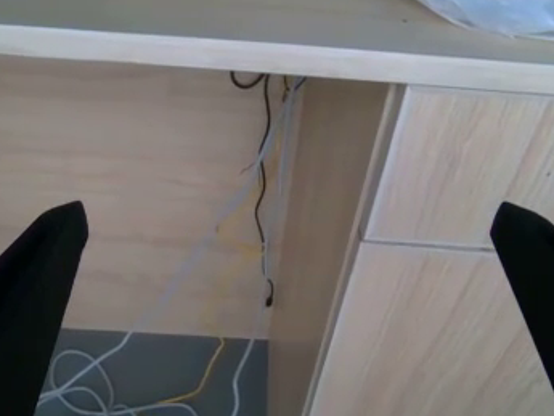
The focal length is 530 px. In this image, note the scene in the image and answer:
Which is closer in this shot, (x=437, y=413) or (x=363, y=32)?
(x=363, y=32)

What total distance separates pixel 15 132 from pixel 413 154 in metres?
0.721

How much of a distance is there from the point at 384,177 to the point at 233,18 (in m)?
0.147

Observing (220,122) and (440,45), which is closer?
(440,45)

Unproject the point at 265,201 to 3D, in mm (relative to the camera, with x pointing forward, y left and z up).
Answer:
(931, 21, 9)

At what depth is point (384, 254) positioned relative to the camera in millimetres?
421

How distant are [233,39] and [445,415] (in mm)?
496

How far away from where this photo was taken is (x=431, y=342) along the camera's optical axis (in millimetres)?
506

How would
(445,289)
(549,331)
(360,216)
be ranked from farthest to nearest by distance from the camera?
(445,289) > (360,216) > (549,331)

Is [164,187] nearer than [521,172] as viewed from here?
No

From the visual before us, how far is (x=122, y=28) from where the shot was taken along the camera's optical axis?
30.7 cm

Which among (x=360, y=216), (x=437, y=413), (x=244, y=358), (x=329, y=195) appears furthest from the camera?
(x=244, y=358)

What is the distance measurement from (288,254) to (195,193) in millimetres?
210

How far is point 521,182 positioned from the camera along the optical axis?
37.5cm

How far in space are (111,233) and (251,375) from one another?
1.430 ft

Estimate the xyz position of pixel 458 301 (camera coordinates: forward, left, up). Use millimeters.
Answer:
(463, -161, -84)

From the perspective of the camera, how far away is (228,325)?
119.8cm

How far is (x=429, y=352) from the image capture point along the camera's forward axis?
517 millimetres

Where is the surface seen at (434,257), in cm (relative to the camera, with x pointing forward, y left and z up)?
(42.5, -12.7, -4.1)

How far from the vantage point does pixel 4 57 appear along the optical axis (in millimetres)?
758

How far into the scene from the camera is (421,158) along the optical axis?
14.20 inches

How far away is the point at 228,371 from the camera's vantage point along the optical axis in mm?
1131

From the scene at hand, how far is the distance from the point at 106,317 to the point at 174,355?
0.606 feet
